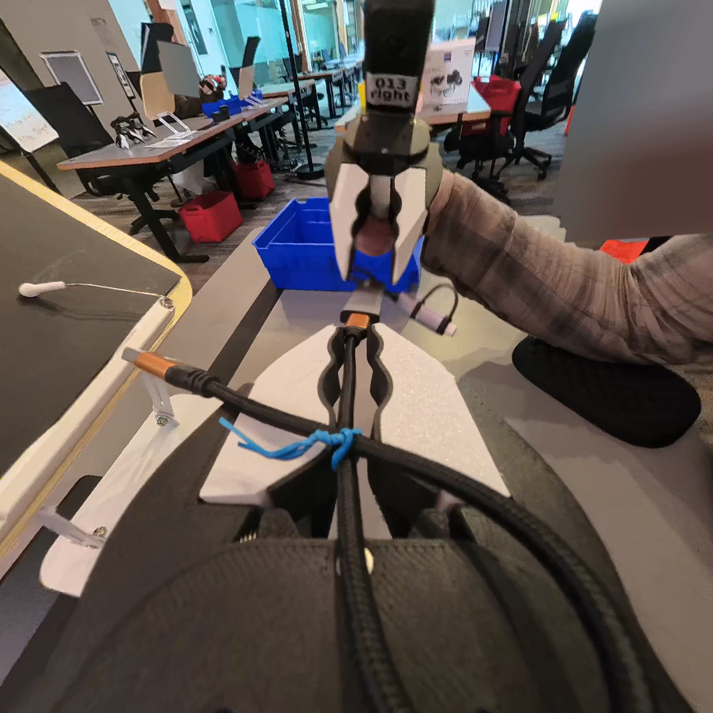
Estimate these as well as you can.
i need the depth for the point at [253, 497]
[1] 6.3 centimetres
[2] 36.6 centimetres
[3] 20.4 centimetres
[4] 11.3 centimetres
1
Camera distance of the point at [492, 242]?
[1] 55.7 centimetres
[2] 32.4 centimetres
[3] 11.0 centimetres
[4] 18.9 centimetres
2
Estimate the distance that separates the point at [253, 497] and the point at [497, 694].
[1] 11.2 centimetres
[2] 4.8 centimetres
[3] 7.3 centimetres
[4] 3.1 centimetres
2
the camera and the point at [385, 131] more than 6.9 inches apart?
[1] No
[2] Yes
2
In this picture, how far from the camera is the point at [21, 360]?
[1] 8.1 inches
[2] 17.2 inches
1
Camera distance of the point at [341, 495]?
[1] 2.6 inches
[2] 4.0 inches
1
